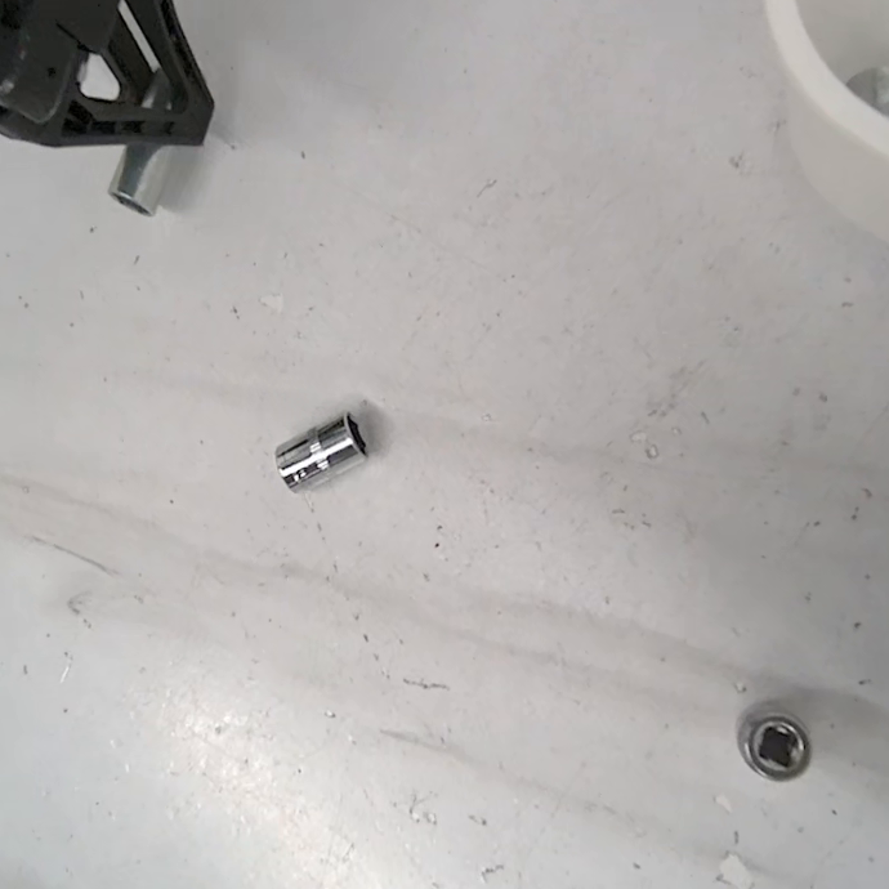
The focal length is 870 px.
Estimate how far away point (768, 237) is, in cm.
23.8
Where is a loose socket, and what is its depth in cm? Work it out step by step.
Location: (326, 447)
Opposite edges: (277, 474), (362, 432)
Size in the image = √((362 − 277)² + (474 − 432)²) = 95 px
Real size ≈ 3.1 cm
Distance = focal length × real size ÷ size in the image = 870 × 3.1 ÷ 95 = 28.4 cm
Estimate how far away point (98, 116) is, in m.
0.246
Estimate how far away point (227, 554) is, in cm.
28.0
